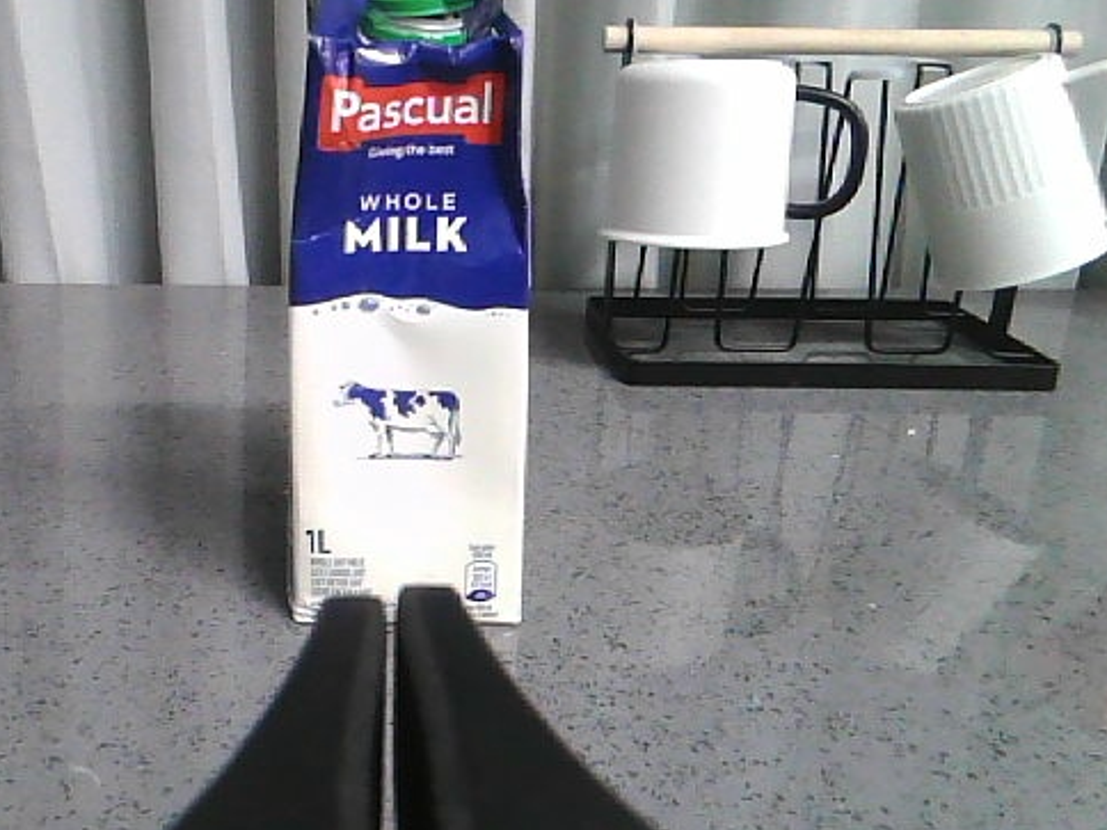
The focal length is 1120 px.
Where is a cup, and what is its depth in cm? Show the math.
Position in the image: (1002, 184)
Edge pixels: (1011, 61), (1048, 275)
Apparent size = sqrt((1048 - 1011)^2 + (275 - 61)^2) = 217 px
True size ≈ 10.4 cm
Distance from the camera = focal length * true size / apparent size = 1120 * 10.4 / 217 = 53.7 cm
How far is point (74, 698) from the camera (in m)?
0.325
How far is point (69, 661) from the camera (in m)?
0.342
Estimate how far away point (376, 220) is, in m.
0.324
